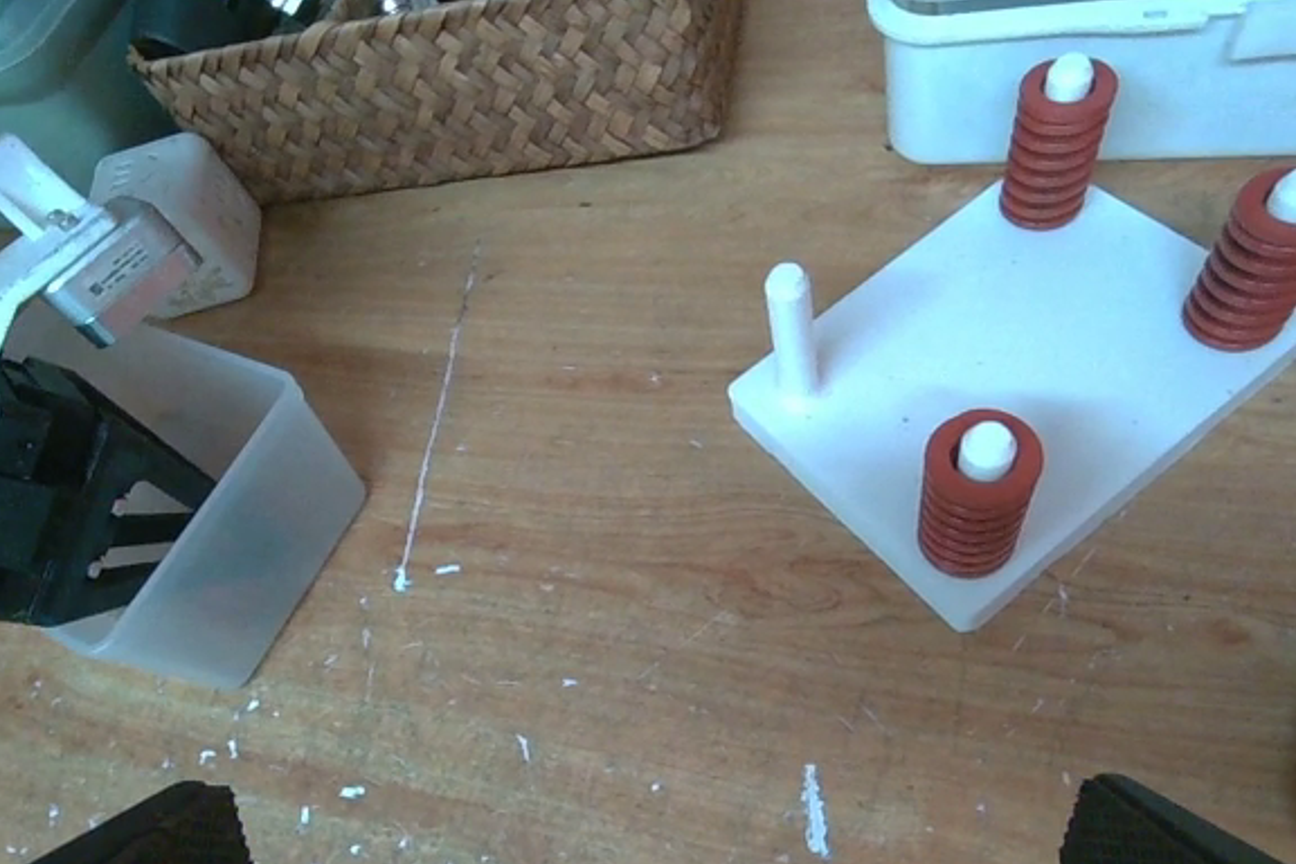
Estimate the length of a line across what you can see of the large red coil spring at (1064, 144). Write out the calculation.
True size ≈ 2.8 cm
Endpoints: (1016, 130), (1096, 154)
Size in the image = √((1096 - 1016)² + (154 - 130)²) = 84 px
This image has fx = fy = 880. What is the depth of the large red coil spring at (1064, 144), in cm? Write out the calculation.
Distance = focal length × true size / size in the image = 880 × 2.8 / 84 = 29.3 cm
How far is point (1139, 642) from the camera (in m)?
0.264
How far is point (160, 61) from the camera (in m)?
0.380
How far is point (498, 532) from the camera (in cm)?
33.3
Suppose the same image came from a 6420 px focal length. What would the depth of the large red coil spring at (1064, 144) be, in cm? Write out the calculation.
Distance = focal length × true size / size in the image = 6420 × 2.8 / 84 = 214.0 cm
